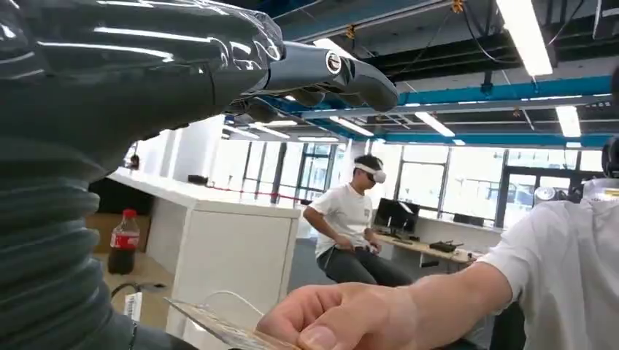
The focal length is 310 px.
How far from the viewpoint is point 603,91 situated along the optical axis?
2.796 metres

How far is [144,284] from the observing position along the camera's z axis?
0.748 meters

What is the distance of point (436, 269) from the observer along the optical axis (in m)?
2.394

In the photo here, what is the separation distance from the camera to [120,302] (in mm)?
637

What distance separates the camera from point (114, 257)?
0.776 m

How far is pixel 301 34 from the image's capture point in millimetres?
2960

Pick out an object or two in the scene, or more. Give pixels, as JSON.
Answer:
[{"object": "card", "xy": [220, 329]}]
